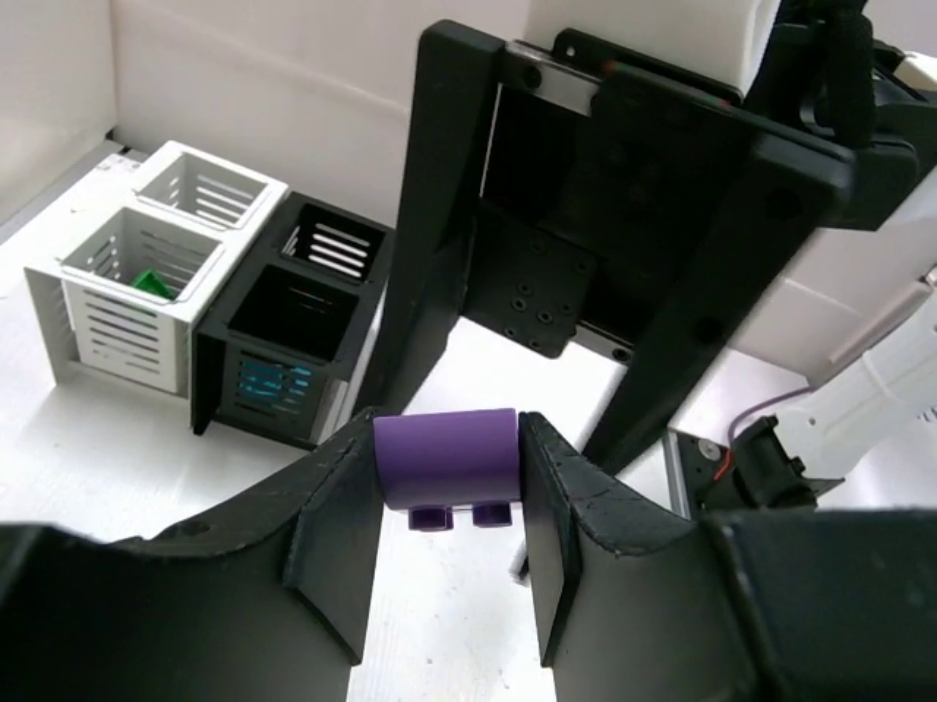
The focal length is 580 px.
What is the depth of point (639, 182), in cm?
14.8
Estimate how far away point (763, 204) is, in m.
0.12
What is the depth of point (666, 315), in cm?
14.0
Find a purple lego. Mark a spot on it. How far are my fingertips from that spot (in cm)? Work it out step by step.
Where the fingertips would meet: pixel (450, 421), depth ≈ 14.9 cm
Purple lego: pixel (454, 459), depth ≈ 12.5 cm
Forward = object depth − fingertip depth = 12.5 − 14.9 = -2.4 cm
Right of the fingertips ≈ 0.2 cm
Down from the fingertips ≈ 0.6 cm
Straight-line distance = √(forward² + right² + down²) = √((-2.4)² + 0.2² + 0.6²) = 2.5 cm
